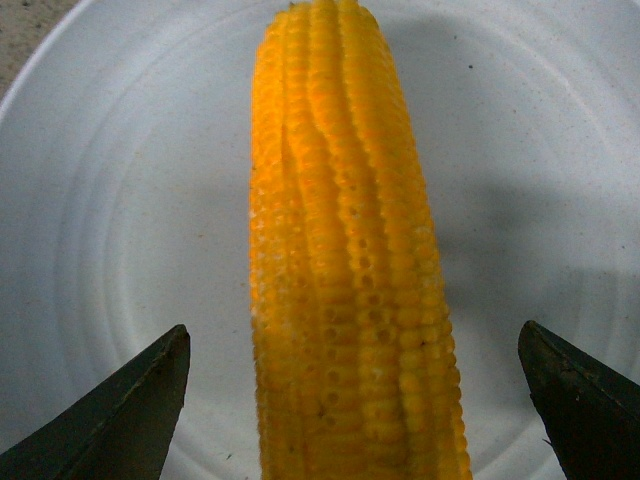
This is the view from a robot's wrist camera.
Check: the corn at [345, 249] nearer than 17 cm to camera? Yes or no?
Yes

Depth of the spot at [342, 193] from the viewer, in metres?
0.082 m

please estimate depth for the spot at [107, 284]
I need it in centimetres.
12.9 cm

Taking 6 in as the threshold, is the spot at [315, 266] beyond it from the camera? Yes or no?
No

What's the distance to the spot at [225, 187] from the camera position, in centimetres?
13.1 cm

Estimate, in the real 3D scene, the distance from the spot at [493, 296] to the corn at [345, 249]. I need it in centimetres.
6.4 cm

